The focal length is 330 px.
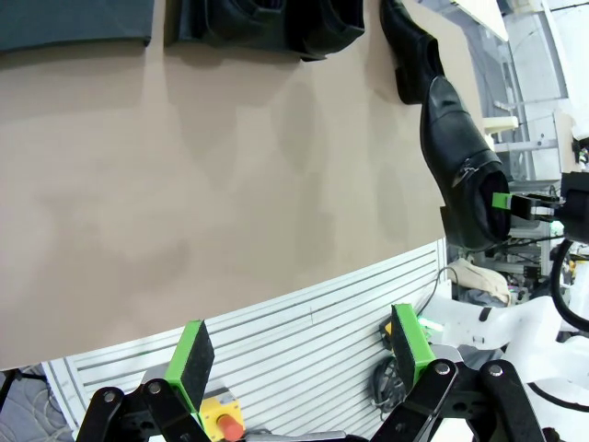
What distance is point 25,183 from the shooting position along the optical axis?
283 mm

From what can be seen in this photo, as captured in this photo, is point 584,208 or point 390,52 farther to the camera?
point 390,52

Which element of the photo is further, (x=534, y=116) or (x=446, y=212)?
(x=534, y=116)

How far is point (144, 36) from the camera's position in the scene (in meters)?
0.296

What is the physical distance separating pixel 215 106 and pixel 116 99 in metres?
0.132

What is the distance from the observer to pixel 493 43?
3.222 m

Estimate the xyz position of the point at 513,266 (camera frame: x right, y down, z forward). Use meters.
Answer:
(1.775, 0.329, 2.345)

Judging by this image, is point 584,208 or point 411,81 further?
point 411,81

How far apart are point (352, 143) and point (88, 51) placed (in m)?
0.432

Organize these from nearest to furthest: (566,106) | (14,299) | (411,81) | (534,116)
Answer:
1. (14,299)
2. (411,81)
3. (566,106)
4. (534,116)

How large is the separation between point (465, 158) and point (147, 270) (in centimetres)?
44.5

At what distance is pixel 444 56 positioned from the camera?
739 millimetres

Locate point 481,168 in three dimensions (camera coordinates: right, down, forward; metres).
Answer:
(0.252, -0.080, 0.405)

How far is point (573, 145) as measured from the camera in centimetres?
200.9

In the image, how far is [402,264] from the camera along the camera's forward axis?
85.3 centimetres

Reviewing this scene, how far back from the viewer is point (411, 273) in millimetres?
880

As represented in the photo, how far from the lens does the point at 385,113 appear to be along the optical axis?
60.2 centimetres

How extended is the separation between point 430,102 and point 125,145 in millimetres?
430

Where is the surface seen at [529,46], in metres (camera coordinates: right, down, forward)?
(2.907, -2.258, 3.010)

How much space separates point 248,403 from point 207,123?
0.534 m

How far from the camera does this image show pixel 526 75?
3193 millimetres

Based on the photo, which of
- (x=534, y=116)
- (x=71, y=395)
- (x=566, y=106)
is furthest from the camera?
(x=534, y=116)

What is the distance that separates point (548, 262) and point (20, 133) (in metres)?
2.701
